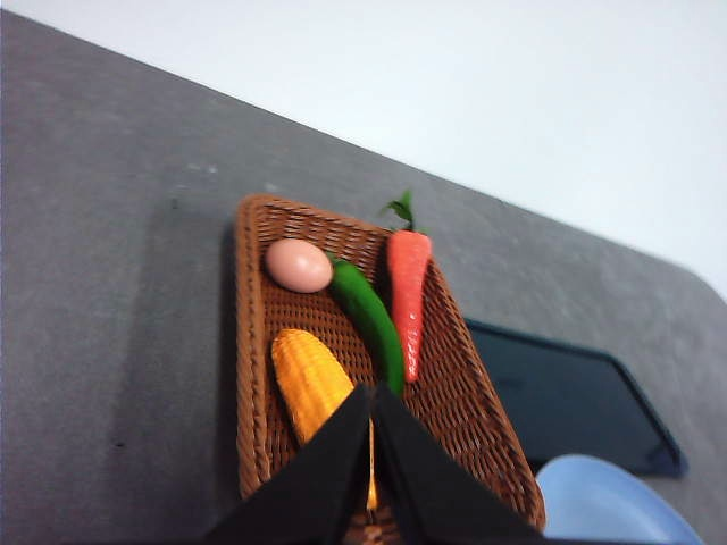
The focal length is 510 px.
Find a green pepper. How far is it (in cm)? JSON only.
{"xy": [369, 320], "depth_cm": 43.2}
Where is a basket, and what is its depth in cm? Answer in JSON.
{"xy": [256, 341], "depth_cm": 31.9}
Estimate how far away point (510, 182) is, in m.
0.91
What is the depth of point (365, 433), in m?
0.10
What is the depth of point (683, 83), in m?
0.84
